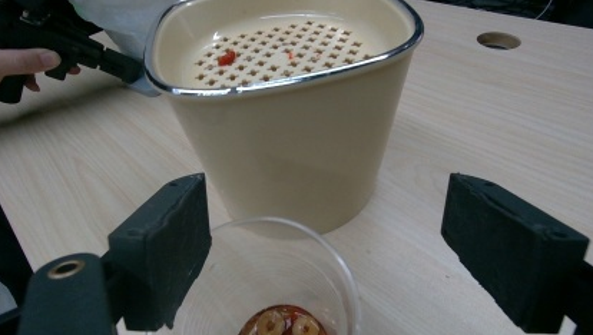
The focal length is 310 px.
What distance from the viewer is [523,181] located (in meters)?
0.240

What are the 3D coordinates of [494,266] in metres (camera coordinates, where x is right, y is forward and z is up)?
(0.049, 0.076, -0.025)

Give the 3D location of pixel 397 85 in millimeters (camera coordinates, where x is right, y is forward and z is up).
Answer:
(51, 157, 42)

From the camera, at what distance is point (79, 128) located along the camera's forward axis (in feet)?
1.125

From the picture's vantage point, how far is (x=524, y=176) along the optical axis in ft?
0.796

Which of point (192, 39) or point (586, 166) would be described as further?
point (586, 166)

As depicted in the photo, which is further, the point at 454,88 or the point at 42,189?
the point at 454,88

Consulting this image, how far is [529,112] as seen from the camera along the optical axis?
29.4 cm

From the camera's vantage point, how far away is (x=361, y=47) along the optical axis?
19.6 centimetres

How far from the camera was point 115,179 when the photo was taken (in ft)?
0.925

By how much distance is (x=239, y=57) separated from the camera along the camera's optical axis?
0.656 ft

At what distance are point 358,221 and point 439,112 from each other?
0.153 m

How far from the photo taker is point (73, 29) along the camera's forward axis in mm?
339

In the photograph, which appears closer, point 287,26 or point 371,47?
point 371,47

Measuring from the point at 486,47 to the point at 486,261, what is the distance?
1.292ft

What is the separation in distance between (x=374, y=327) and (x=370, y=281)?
0.090 feet

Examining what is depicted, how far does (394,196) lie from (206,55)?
0.564ft

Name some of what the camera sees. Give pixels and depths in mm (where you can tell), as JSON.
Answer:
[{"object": "perforated insert", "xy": [281, 52], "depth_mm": 201}, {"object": "clear plastic cup", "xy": [268, 277]}]
